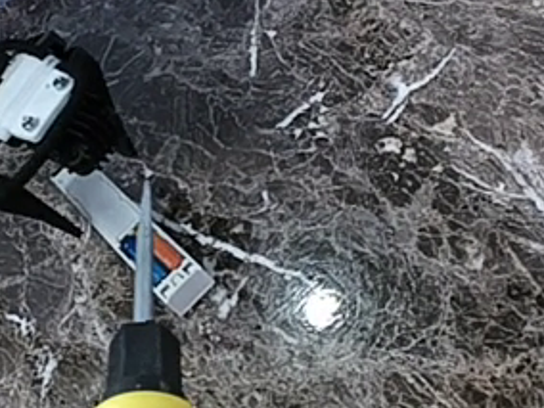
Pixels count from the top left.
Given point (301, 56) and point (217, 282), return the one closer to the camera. It looks like point (217, 282) is nearer.
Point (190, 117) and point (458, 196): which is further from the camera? Point (190, 117), I'd say.
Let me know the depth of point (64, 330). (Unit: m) 0.404 meters.
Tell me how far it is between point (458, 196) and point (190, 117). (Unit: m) Best guess: 0.201 meters.
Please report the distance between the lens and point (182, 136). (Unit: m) Close to 0.457 meters.
